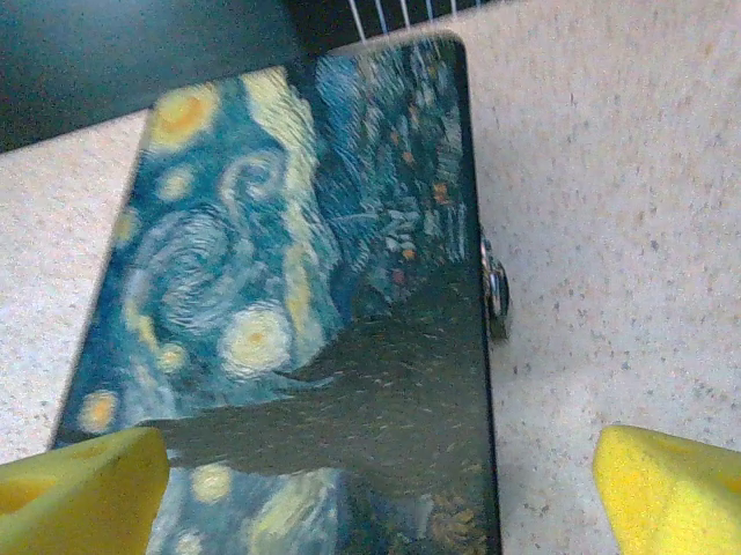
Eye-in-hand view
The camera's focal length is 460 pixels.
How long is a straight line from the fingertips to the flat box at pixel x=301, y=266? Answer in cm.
10.7
